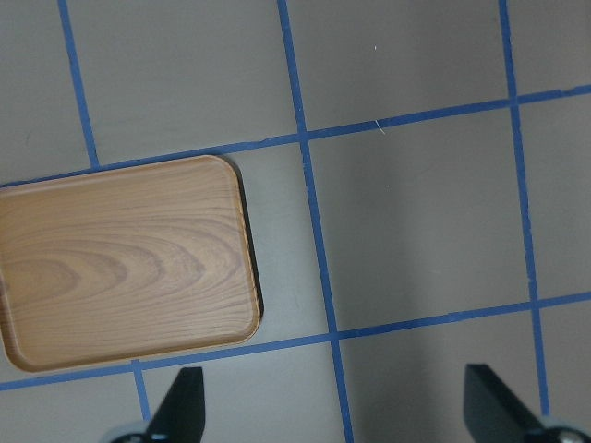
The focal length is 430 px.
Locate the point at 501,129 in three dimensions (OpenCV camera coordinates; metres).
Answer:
(0.233, -0.107, 0.490)

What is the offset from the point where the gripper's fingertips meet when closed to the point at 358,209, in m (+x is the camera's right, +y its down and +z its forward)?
(0.059, -0.073, 0.340)

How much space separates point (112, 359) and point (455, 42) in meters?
0.55

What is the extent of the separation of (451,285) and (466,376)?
1.260ft

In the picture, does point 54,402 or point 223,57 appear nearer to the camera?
point 223,57

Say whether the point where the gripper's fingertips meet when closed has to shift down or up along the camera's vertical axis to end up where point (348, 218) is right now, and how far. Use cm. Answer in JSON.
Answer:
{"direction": "up", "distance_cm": 6.3}

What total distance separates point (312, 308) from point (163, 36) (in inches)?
14.04

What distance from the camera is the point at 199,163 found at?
0.49 metres

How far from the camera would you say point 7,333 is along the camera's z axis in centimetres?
51.2

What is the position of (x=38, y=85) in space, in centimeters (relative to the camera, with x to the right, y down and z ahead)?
(-29.7, -15.8, 48.8)

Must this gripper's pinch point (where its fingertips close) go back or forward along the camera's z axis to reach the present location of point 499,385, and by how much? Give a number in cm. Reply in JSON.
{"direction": "back", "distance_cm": 3.1}

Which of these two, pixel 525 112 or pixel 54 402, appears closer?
pixel 525 112

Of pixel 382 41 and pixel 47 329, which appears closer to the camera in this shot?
pixel 382 41

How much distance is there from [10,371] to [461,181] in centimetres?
58.7

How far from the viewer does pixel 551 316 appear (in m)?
0.51

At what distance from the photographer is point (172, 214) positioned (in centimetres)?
50.0

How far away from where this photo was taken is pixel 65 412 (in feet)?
1.73

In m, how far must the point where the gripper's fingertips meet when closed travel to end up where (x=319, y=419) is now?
0.41

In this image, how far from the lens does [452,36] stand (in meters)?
0.48

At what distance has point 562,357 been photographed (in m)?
0.52

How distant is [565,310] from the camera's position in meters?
0.51

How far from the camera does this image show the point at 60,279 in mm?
508

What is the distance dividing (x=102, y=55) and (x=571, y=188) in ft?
1.84

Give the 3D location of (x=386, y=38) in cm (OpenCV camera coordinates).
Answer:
(9.9, -20.8, 48.1)

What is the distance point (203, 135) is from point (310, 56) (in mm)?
151
